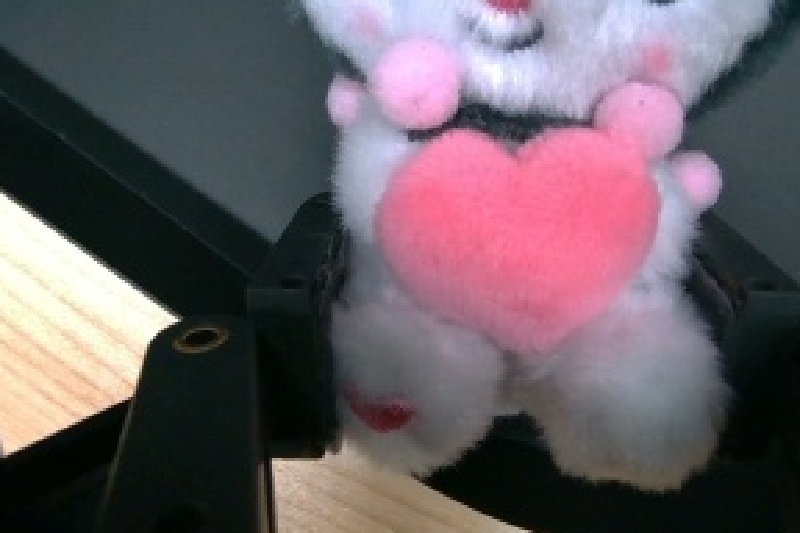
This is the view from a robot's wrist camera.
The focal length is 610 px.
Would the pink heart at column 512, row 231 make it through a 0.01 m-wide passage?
no
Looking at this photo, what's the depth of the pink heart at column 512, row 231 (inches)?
~2 in
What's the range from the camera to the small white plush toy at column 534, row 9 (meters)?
~0.06 m
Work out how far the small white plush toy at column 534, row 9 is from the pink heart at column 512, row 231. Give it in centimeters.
~2 cm
